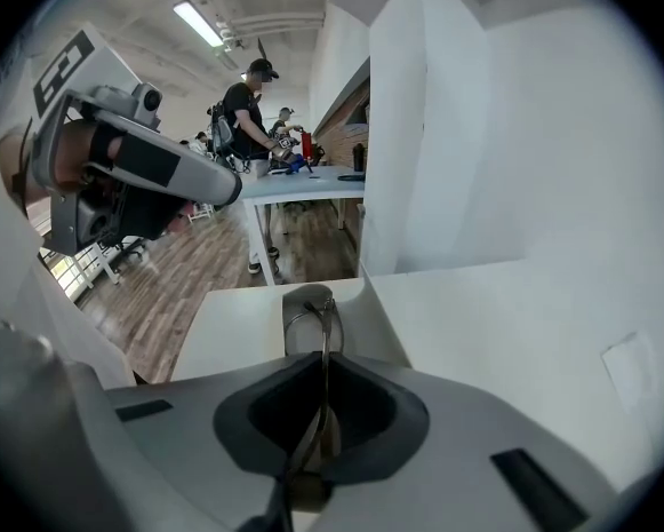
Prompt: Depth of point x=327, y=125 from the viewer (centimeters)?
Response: 224.7 centimeters.

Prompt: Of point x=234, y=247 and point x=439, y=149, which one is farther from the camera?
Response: Point x=234, y=247.

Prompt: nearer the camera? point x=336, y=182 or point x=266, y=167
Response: Point x=336, y=182.

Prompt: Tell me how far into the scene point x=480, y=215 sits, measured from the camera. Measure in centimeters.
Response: 37.5 centimeters.

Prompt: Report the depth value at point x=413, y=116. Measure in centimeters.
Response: 32.1 centimeters.

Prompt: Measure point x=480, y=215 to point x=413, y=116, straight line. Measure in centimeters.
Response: 31.2 centimeters.

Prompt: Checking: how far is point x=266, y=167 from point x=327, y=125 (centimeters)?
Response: 176.5 centimeters.

